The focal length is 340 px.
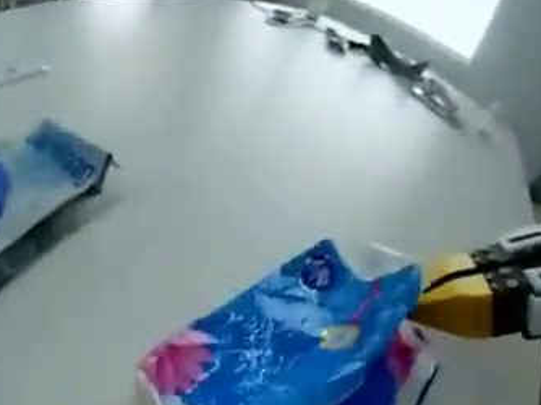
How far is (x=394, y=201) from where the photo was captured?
0.990ft

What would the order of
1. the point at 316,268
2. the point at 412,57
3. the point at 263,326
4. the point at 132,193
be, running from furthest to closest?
the point at 412,57 > the point at 132,193 > the point at 316,268 > the point at 263,326

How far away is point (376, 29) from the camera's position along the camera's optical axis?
6.294 feet

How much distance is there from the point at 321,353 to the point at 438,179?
0.336 m

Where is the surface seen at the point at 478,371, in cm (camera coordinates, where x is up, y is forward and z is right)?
(-10.4, 18.4, 14.9)

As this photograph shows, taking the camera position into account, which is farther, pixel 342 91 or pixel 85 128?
pixel 342 91

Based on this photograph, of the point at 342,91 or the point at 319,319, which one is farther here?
the point at 342,91

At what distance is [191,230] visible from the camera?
193 mm

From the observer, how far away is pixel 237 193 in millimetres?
233

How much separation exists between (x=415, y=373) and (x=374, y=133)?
0.317m

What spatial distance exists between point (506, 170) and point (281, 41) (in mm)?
550

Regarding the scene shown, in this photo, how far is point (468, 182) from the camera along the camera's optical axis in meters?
0.440

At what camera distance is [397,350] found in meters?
0.144

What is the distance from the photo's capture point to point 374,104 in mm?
530

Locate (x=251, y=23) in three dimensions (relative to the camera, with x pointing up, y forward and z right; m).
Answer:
(0.450, 0.777, -0.029)

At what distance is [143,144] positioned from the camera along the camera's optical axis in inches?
9.66

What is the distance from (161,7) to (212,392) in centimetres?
86.8

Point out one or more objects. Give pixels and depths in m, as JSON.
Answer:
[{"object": "table", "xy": [200, 119], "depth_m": 0.301}, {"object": "tissue pack", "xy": [289, 355], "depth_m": 0.127}]
